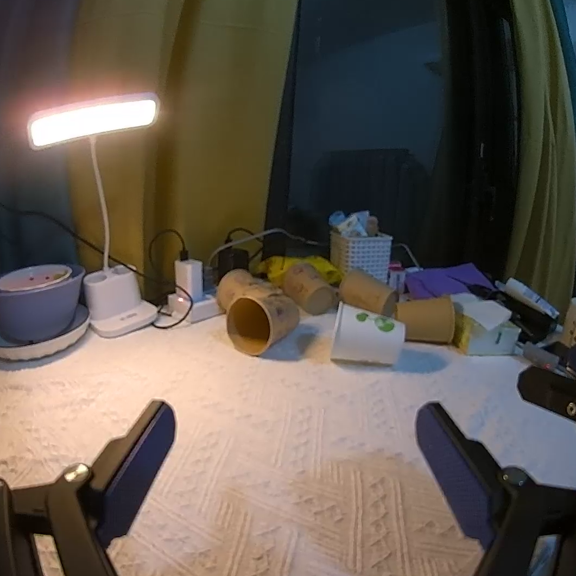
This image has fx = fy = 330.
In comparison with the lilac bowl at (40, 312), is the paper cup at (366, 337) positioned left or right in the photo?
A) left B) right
B
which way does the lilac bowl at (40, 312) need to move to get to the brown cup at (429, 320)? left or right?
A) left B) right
B
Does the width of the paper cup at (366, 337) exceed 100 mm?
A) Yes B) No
B
